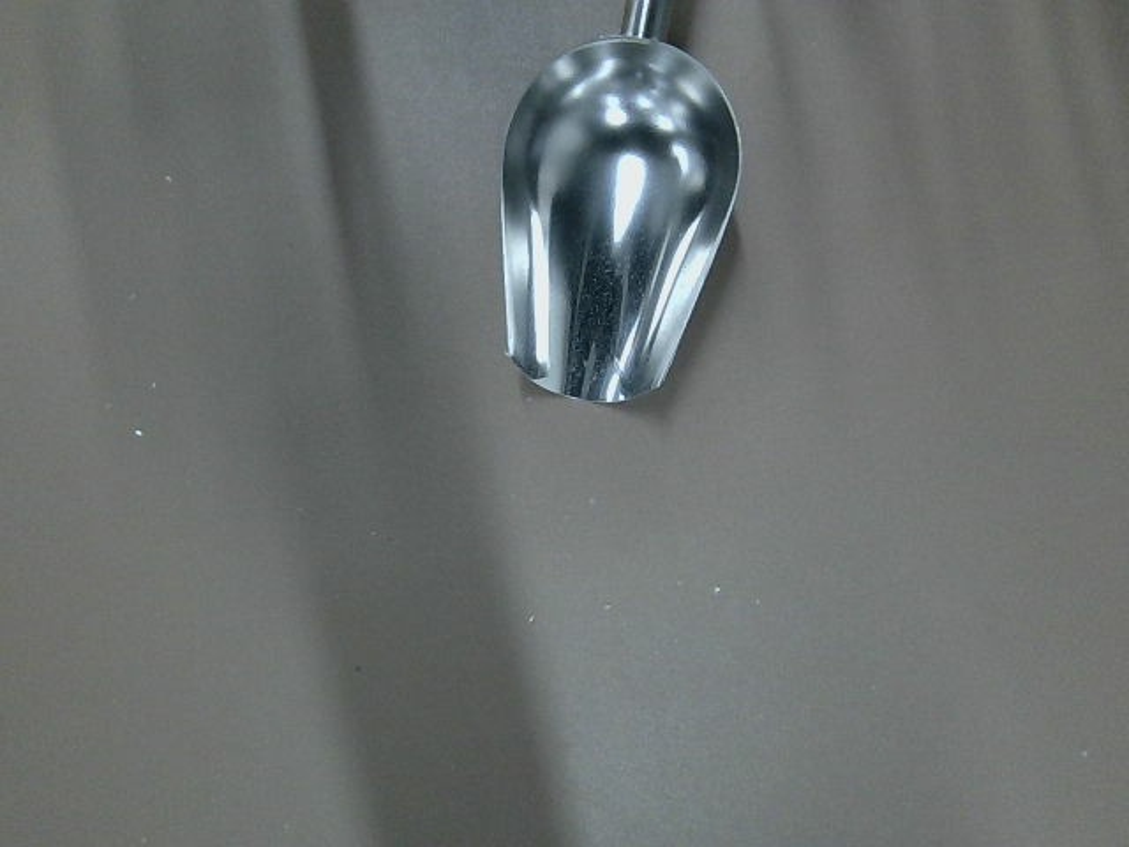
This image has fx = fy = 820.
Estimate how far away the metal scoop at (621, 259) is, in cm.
33.7
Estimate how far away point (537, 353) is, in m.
0.358
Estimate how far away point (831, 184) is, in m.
0.365
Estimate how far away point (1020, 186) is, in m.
0.361
